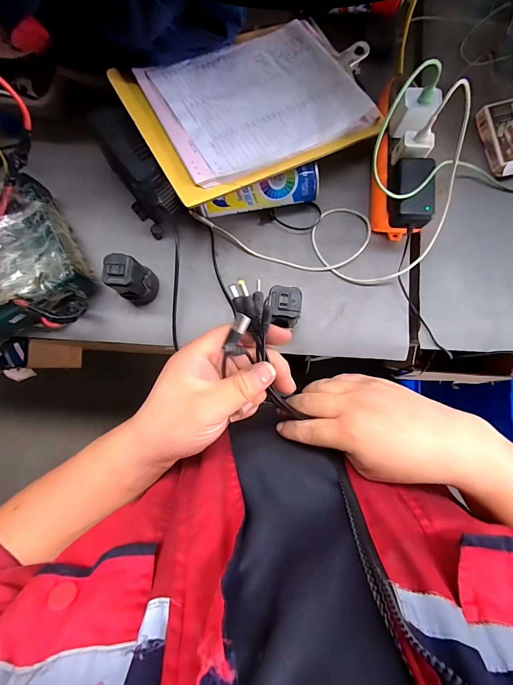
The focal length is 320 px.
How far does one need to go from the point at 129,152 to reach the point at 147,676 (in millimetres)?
455

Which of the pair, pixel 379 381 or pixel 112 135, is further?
pixel 112 135

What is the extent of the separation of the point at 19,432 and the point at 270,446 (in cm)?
192.4

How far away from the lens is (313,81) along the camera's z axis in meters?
0.419

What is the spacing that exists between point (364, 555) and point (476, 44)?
66.6cm

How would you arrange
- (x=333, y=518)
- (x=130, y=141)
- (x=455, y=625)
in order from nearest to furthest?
(x=455, y=625)
(x=333, y=518)
(x=130, y=141)

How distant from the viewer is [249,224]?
0.460 metres

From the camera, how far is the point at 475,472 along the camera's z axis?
0.817ft

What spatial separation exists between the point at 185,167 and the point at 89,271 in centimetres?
19.3

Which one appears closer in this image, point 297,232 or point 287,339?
point 287,339

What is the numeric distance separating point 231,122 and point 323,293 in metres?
0.242

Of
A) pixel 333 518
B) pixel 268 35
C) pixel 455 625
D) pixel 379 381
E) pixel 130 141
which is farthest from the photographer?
pixel 268 35

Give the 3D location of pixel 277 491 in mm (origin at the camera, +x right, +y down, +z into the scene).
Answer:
(18, 130, 279)

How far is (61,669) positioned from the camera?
0.527ft

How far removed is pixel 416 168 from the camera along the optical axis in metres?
0.392

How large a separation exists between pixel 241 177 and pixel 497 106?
0.381 metres

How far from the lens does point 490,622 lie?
0.574ft

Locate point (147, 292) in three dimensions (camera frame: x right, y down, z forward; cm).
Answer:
(-14.7, -6.8, 43.1)

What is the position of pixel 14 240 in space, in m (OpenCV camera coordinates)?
(-0.307, -0.130, 0.406)

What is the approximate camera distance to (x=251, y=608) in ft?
0.608

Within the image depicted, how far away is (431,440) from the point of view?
0.827 ft

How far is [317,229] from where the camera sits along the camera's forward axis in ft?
1.499
